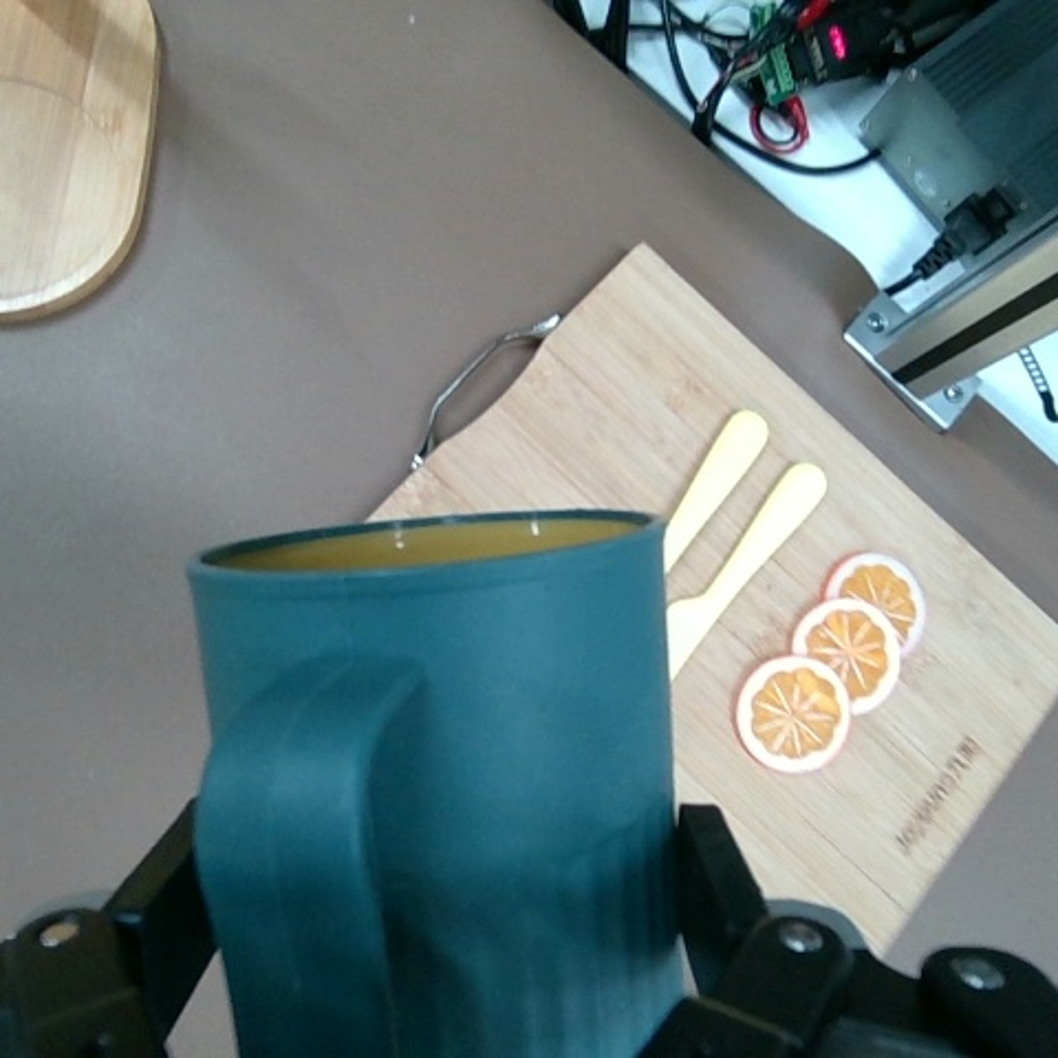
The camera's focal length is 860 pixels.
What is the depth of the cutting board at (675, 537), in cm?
43.9
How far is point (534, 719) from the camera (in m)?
0.103
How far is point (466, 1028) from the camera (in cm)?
10.7
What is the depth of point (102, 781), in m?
0.388
